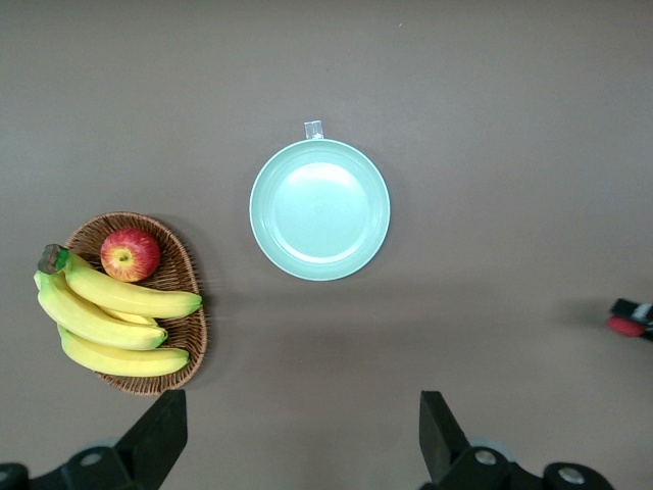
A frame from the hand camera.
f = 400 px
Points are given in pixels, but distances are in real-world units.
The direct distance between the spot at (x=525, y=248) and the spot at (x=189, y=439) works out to 601mm.
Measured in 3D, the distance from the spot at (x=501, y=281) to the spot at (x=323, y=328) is 271mm.
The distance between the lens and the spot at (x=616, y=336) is 576mm.
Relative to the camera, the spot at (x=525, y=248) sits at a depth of 567mm.
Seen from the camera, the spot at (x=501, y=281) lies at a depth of 575mm.
